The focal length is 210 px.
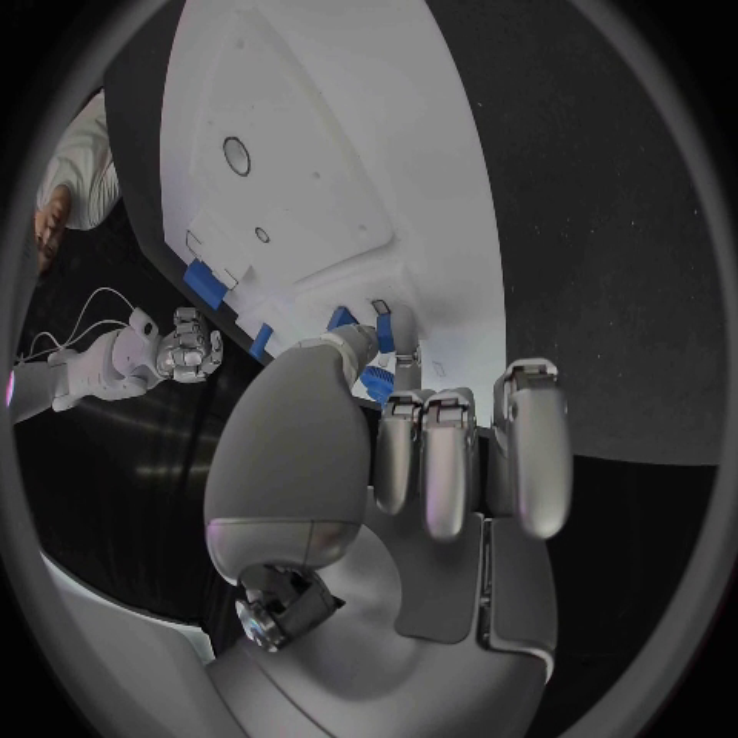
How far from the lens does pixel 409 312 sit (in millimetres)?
127

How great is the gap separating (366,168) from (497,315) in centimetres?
9.8

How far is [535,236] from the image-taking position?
0.226 ft

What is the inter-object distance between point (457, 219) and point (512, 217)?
0.03 metres

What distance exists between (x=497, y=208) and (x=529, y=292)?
1.75 inches

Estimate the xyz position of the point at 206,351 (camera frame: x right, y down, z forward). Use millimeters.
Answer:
(-278, -29, 284)

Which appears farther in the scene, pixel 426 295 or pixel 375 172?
pixel 426 295

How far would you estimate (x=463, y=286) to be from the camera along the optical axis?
107 mm

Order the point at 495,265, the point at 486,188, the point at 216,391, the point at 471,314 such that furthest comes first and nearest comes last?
the point at 216,391 > the point at 471,314 > the point at 495,265 > the point at 486,188

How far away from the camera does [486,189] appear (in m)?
0.06

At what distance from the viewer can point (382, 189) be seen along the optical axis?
82 mm

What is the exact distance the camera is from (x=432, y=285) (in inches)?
4.54

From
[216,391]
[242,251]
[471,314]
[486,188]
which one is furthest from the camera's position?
[216,391]

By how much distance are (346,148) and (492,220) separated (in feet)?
0.22

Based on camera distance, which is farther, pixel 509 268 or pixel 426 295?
pixel 426 295

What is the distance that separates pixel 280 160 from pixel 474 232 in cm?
9.8

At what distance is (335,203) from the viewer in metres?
0.09

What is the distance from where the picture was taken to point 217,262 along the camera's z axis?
0.509 ft

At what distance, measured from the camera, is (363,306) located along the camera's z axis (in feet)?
0.48

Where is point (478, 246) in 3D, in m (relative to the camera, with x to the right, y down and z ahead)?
(0.051, -0.048, 0.085)

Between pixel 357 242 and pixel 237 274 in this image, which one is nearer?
pixel 357 242

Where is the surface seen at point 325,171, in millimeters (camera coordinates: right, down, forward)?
(-21, -74, 76)

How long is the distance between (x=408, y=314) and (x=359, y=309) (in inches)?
1.62
